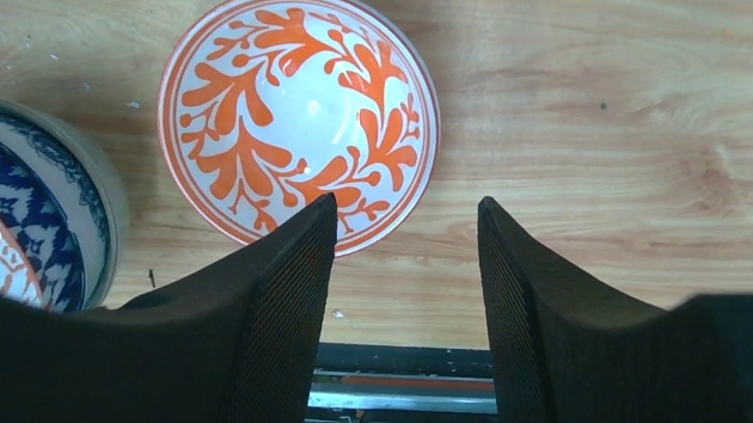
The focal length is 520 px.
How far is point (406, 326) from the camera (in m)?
0.305
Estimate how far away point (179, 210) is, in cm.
28.8
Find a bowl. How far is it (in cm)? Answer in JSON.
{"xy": [299, 103], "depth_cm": 25.0}
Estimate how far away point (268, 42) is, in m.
0.230
